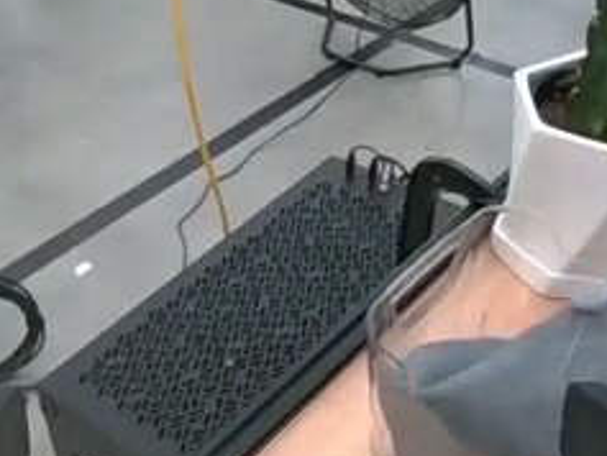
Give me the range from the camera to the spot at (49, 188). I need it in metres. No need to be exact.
By my estimate, the spot at (49, 188) is 2.2 m from the camera.
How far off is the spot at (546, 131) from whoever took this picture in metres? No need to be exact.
The camera is separated from the spot at (546, 131) by 0.6 m.
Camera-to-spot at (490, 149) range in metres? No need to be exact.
Looking through the camera, the spot at (490, 149) is about 2.3 m away.
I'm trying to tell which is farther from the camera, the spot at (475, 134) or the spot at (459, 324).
Of the spot at (475, 134) and the spot at (459, 324), the camera is farther from the spot at (475, 134).
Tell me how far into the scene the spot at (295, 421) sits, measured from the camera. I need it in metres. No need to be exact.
The spot at (295, 421) sits 0.5 m from the camera.
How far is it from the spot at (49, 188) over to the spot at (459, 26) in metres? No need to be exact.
The straight-line distance between the spot at (49, 188) and the spot at (459, 26) is 1.5 m.
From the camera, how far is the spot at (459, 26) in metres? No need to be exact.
The spot at (459, 26) is at a depth of 2.9 m.
